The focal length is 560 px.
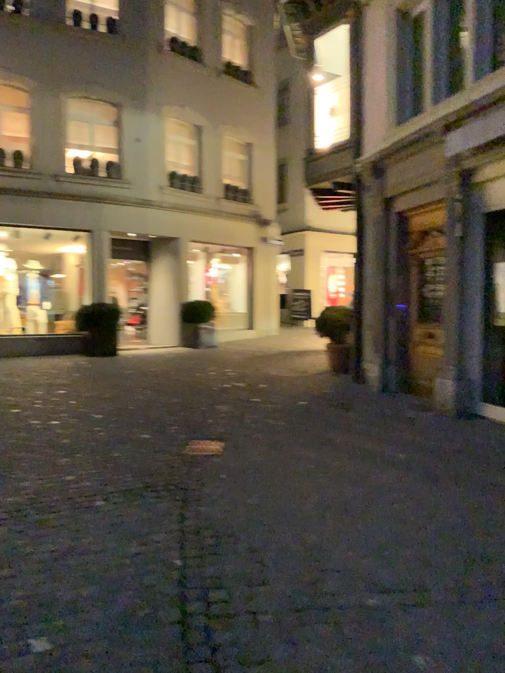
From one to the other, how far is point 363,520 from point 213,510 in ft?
3.00

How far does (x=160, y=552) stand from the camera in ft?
9.50

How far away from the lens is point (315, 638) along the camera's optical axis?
7.12ft

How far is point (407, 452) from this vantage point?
459 centimetres

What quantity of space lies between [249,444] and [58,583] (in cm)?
259

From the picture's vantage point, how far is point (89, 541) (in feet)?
9.82

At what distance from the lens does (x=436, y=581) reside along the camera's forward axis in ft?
8.43

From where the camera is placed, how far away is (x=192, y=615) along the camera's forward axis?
2338mm

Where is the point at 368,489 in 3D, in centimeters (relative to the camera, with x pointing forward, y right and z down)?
(381, 80, 109)

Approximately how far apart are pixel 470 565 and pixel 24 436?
385cm

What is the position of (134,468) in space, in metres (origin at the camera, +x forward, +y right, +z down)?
(4.28, -0.90, 1.06)

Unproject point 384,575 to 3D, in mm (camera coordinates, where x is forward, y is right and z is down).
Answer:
(2631, 625, 1162)

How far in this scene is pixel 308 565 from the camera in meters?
2.76

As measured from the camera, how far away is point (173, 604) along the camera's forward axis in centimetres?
241

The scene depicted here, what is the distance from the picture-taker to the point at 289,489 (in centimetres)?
384
